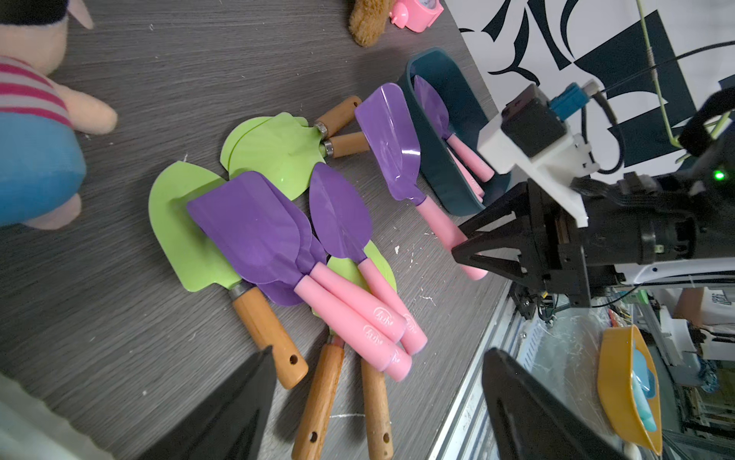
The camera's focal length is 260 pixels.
**Question:** How far is the yellow handle @ (251, 305) from me, looking through this camera?
**Answer:** ~201 millimeters

**Question:** The length of the yellow handle @ (251, 305) is what?
**Answer:** ~77 millimeters

